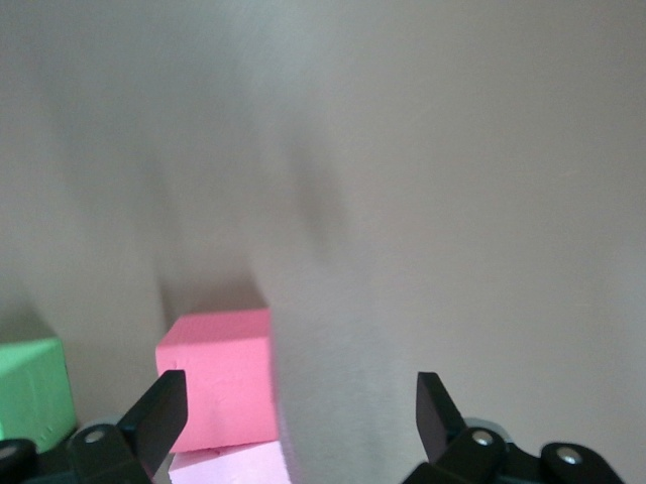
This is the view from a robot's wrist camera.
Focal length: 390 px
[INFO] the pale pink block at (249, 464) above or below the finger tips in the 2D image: Below
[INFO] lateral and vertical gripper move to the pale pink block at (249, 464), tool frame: 1.1 in left, 2.0 in down
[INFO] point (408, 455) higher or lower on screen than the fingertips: Lower
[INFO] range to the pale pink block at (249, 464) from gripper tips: 2.5 in
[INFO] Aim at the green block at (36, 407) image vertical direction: Down
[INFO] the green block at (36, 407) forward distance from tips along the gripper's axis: 2.2 in
